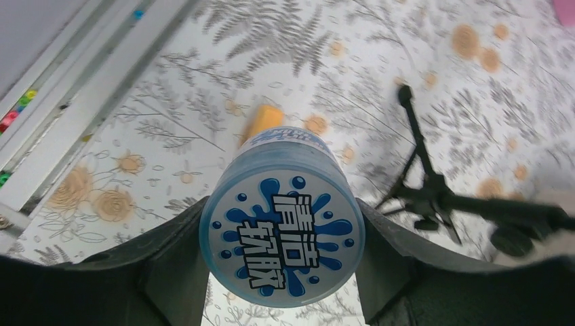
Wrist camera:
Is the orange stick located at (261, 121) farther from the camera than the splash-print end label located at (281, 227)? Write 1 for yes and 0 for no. 1
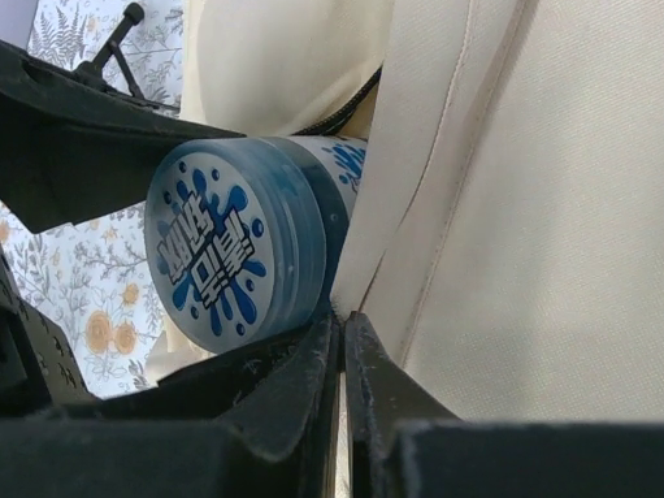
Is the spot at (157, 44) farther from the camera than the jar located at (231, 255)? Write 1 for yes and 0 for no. 1
